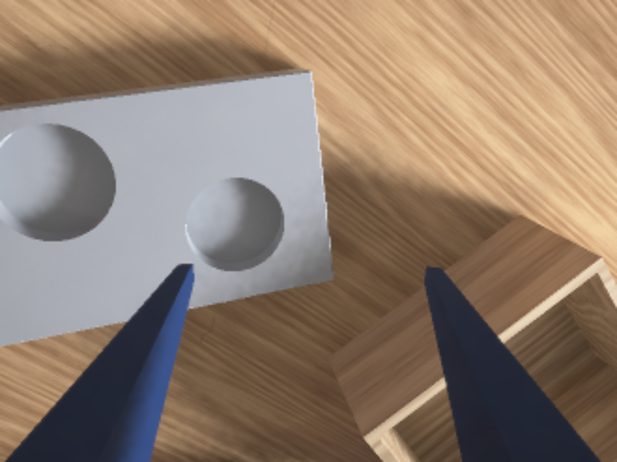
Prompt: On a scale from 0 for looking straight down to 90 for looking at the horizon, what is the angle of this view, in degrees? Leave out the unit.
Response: 22

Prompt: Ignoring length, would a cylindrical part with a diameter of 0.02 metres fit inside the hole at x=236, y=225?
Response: yes

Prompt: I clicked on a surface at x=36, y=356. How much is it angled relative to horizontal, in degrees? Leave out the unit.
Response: 0

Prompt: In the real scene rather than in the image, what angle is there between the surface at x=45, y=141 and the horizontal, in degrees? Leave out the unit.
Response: 0

